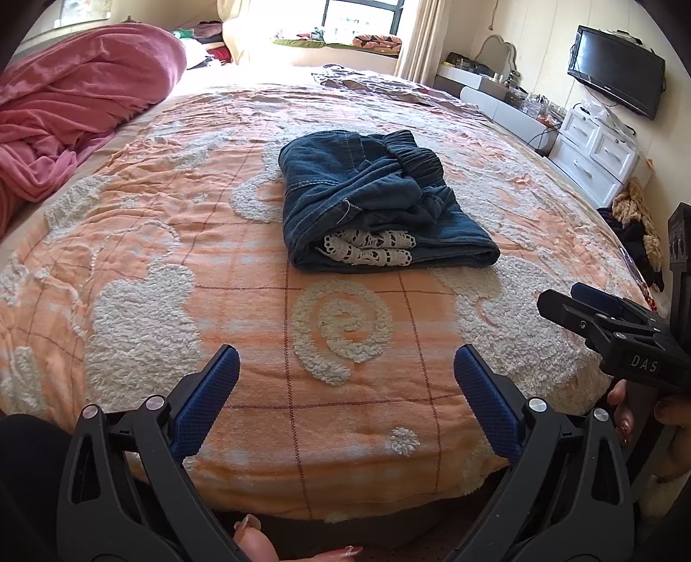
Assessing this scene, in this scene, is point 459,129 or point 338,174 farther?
point 459,129

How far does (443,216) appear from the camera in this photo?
0.796ft

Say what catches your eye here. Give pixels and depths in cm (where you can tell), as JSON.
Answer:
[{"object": "window", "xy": [358, 19]}, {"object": "orange bedspread", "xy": [345, 432], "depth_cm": 12.2}, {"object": "pink blanket", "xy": [73, 103]}, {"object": "folded pants", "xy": [371, 202], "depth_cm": 17.1}]

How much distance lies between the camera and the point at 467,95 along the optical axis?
69.54 inches

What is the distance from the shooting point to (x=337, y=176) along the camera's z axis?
0.700 ft

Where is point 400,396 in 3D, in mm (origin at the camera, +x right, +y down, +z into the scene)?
(31, 68, 137)

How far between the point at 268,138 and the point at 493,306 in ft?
1.195

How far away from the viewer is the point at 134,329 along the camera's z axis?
127mm

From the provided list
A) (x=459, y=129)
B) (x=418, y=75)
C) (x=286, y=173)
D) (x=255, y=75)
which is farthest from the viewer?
(x=418, y=75)

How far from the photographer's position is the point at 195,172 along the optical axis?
0.866ft

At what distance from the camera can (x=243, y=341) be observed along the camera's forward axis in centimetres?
14.1

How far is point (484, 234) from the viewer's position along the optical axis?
0.719 feet

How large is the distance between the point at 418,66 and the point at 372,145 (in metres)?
2.782

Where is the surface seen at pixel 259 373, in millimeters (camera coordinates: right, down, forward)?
(-46, 52, 131)

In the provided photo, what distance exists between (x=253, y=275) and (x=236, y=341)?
51mm

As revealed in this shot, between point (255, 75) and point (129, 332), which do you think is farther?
point (255, 75)

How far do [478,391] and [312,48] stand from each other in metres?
3.025

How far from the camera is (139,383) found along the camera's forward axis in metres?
0.108
